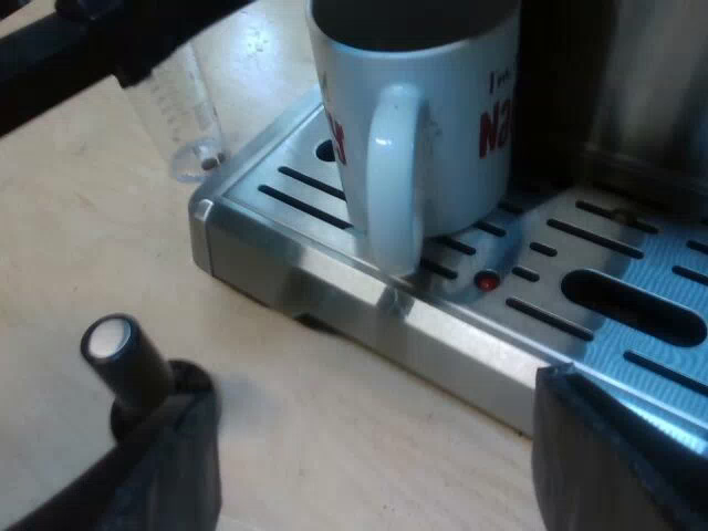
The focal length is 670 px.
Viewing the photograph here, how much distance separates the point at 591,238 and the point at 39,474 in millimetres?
274

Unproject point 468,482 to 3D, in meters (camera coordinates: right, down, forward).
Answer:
(0.045, 0.088, 0.290)

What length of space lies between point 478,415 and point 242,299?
0.466 feet

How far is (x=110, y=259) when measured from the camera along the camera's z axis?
40.0 cm

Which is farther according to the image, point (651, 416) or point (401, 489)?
point (401, 489)

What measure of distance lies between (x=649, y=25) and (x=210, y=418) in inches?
9.41

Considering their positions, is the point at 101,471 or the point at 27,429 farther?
the point at 27,429

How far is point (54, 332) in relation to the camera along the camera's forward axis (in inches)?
14.58

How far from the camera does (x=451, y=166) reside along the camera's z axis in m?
0.272

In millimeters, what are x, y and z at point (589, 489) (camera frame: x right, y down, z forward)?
(32, 30, 97)

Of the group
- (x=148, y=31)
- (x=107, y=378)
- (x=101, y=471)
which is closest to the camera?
(x=101, y=471)

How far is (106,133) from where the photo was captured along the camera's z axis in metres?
0.477

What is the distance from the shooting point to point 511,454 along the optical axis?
29.5cm

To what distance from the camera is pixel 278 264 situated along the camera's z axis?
317 millimetres

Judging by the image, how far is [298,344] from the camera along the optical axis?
34.5cm

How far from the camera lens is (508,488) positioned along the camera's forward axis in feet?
0.939

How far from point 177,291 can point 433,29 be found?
0.673 feet

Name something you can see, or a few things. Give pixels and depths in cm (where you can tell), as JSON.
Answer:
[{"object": "measuring glass", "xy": [181, 112]}, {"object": "mug", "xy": [453, 112], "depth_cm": 25.1}, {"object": "blurred dark bar", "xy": [100, 43], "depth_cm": 18.5}]
